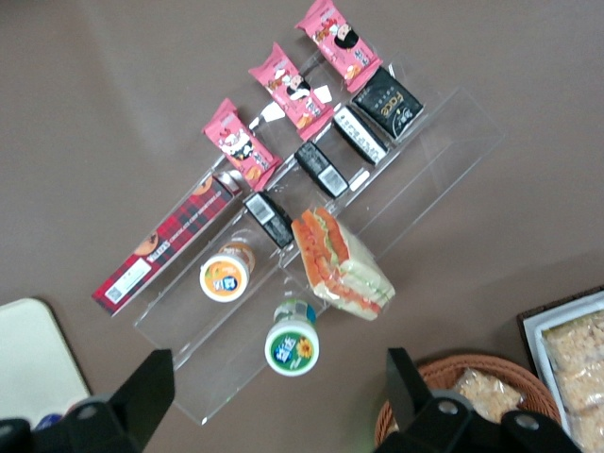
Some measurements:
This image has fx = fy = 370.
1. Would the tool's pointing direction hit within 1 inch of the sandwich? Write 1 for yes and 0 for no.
0
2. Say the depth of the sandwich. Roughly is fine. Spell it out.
Thirteen inches
